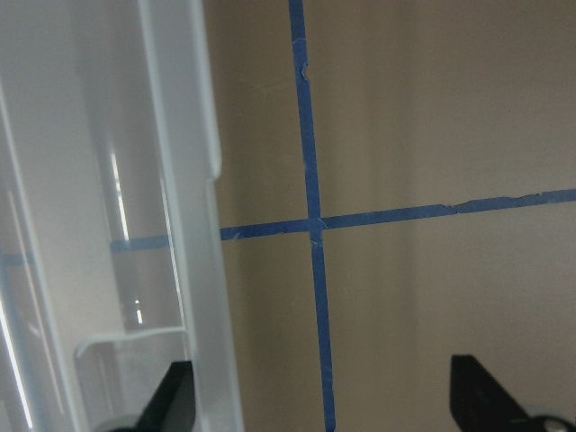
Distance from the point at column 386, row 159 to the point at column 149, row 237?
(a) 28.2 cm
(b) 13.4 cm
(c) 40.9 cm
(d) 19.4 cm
d
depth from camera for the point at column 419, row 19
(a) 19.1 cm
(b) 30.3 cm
b
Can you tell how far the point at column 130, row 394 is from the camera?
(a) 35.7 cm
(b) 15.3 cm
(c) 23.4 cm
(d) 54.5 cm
a
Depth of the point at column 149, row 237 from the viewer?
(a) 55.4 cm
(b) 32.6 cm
b
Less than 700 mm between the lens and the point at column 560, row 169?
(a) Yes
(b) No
a
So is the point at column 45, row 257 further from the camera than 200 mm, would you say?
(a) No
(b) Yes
b
